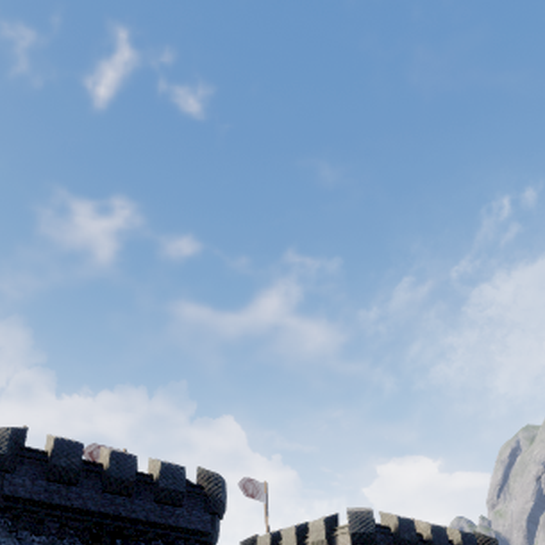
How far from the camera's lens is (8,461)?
2018 centimetres

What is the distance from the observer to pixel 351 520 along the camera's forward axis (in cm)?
3067

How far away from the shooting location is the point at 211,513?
25.1 m

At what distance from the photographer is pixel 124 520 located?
22379mm

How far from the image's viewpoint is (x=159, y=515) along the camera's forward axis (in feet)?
77.0
